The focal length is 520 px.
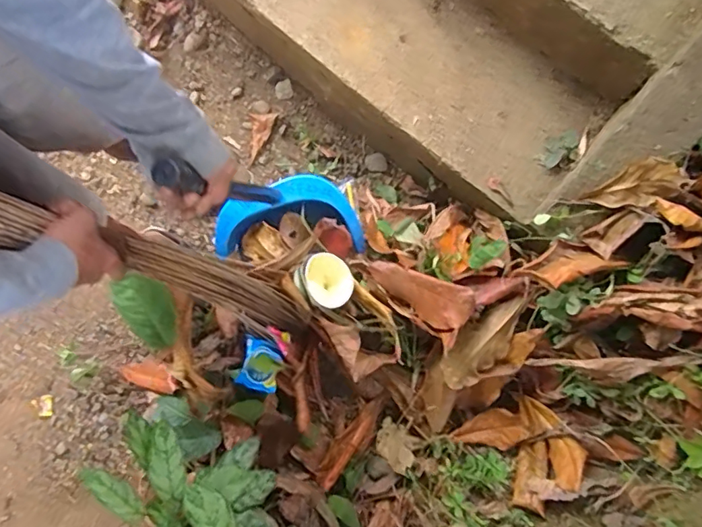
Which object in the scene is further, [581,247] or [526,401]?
[526,401]

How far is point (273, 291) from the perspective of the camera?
0.929m

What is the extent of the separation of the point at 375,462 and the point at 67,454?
659mm

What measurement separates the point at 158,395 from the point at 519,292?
76.2 centimetres

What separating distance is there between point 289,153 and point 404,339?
0.514 m

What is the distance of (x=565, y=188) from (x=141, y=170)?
92.1 centimetres

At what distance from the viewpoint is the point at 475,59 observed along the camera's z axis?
1.026 meters

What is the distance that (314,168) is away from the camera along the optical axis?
1.188 meters

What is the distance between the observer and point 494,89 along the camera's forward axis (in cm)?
101.6

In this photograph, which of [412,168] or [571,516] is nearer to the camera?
[571,516]

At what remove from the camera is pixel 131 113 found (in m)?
0.469

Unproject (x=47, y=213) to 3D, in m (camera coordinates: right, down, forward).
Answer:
(-0.316, -0.052, 0.536)

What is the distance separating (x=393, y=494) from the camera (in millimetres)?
1014

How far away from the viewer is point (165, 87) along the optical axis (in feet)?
1.645

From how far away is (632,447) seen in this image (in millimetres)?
911

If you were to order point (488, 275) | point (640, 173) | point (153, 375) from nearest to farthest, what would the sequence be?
1. point (640, 173)
2. point (488, 275)
3. point (153, 375)

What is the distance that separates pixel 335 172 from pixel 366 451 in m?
0.611

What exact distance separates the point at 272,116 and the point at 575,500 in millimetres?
1011

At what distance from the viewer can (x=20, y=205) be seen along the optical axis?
509mm

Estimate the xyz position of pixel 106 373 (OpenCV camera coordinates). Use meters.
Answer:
(-0.527, 0.238, 1.112)

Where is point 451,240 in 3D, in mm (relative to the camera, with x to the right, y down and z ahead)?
(193, -45, 992)

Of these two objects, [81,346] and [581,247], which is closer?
[581,247]

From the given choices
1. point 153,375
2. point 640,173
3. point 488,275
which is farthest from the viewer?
point 153,375
